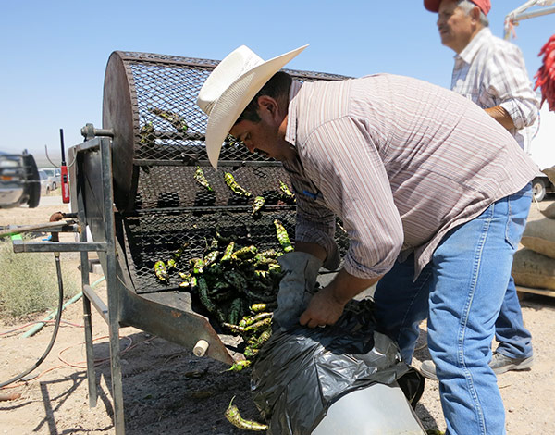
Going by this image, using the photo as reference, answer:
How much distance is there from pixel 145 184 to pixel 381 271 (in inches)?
96.1

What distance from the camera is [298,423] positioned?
1.91 m

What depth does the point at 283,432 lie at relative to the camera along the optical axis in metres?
1.99

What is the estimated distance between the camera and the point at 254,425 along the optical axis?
2.38m

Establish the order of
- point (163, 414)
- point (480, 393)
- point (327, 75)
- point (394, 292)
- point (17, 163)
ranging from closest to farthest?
point (17, 163)
point (480, 393)
point (394, 292)
point (163, 414)
point (327, 75)

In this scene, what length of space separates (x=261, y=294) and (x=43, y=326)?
117 inches

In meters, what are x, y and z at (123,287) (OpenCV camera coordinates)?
(-0.83, 0.38, 2.51)

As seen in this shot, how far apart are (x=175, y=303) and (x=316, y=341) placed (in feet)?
3.09

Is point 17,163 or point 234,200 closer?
point 17,163

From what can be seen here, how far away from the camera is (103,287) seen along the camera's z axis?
6.04 meters

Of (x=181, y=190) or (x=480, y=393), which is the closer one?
(x=480, y=393)

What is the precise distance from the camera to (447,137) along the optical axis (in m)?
1.90

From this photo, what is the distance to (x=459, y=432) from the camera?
189cm

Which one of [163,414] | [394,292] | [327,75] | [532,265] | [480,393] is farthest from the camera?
[532,265]

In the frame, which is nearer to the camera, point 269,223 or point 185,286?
point 185,286

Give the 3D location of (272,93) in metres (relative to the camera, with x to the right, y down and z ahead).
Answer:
(-0.02, -0.50, 1.89)

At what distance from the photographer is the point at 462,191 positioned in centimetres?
194

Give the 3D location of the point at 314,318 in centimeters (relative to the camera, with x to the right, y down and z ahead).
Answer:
(16, 46, 209)

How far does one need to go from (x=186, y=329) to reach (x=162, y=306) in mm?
163

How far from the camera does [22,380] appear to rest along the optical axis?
3621 millimetres

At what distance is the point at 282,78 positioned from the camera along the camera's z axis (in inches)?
76.5

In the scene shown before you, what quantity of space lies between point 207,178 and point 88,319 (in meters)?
1.53

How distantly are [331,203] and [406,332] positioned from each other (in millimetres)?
1105
